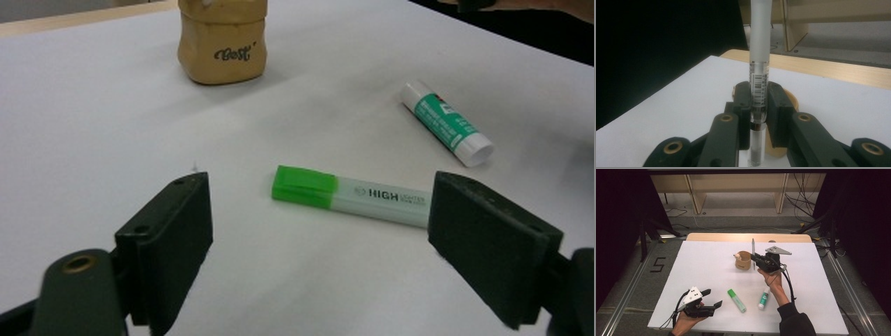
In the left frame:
Judging from the image, the glue stick @ (447, 122) is about 9.8 cm long.
